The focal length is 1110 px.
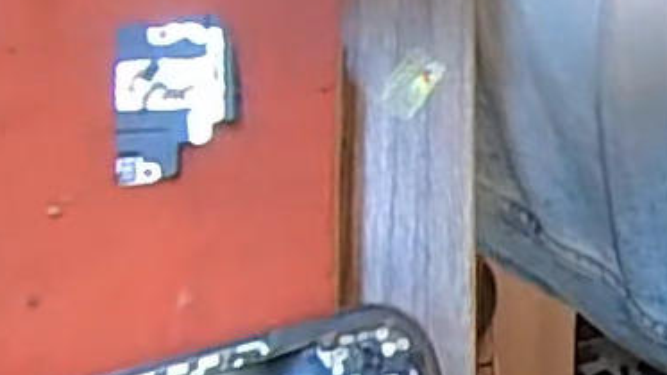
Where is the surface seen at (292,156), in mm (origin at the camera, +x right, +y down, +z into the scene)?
(-7, -6, 201)

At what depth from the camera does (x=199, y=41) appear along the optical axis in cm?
20.5

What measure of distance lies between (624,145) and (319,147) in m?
0.27

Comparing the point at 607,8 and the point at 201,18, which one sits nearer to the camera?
the point at 201,18

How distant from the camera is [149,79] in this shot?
0.20 m

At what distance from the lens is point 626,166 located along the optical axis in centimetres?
44.4

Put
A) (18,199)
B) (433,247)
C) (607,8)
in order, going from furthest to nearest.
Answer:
(607,8) → (433,247) → (18,199)

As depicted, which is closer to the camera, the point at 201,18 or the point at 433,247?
the point at 201,18

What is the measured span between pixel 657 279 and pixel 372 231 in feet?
0.78

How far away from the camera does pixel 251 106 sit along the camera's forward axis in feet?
0.66

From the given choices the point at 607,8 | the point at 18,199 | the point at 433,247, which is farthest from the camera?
the point at 607,8

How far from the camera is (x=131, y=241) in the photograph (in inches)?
7.70

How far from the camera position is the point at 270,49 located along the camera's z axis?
20.7cm

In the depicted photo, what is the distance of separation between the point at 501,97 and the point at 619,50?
5.6 centimetres

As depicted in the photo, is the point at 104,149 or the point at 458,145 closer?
the point at 104,149

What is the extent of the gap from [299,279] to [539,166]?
29.5cm

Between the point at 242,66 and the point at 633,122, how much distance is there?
273mm

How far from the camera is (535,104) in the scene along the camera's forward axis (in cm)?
46.7

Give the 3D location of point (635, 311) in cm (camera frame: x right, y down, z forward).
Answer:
(12.5, 5.1, 45.1)

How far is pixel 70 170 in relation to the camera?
7.84 inches

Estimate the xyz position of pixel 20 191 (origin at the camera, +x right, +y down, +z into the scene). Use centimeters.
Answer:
(-5.5, 0.1, 19.9)

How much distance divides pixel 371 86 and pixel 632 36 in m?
0.23
